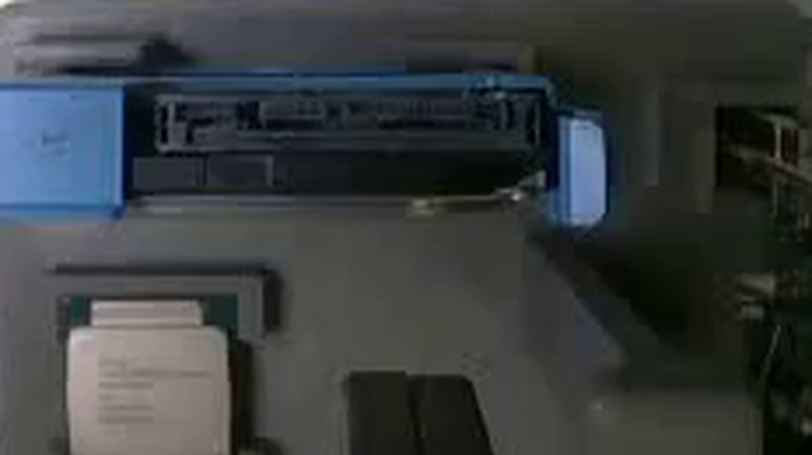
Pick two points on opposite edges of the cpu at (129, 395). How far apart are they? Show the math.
Real span ≈ 4.3 cm
Edges: (68, 395), (236, 395)
Span in the image = 236 - 68 = 168 px
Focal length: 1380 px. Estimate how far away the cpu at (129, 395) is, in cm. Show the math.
Depth = focal length * real span / span in the image = 1380 * 4.3 / 168 = 35.3 cm
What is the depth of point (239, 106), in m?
0.218
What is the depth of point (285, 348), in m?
0.367
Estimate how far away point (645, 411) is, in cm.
23.0
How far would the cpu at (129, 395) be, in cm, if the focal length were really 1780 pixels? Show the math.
Depth = focal length * real span / span in the image = 1780 * 4.3 / 168 = 45.6 cm
